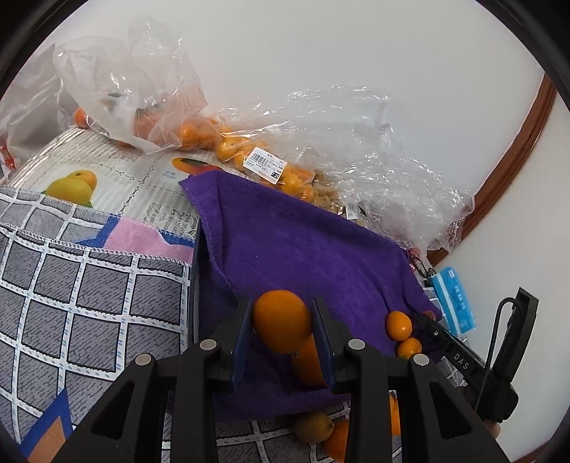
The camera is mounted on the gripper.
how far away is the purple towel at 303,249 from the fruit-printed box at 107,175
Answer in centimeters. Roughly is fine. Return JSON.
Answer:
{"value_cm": 24}
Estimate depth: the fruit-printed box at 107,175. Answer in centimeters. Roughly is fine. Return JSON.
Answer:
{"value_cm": 17}
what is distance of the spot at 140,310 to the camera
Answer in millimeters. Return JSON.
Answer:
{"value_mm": 116}
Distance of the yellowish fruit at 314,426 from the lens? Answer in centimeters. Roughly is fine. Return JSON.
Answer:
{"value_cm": 11}
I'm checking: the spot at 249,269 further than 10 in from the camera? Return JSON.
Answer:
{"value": false}
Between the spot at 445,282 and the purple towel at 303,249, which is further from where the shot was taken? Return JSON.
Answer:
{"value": "spot at 445,282"}
